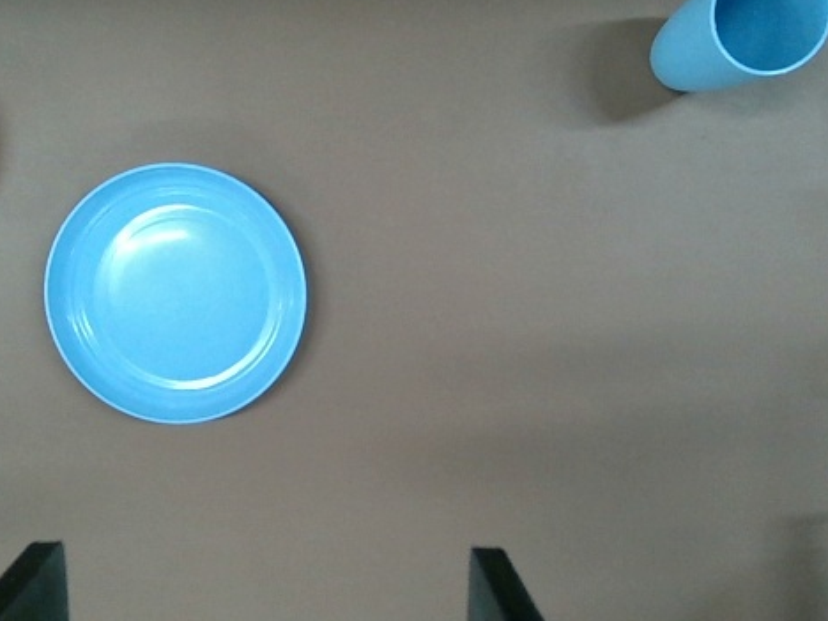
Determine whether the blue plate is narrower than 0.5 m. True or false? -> true
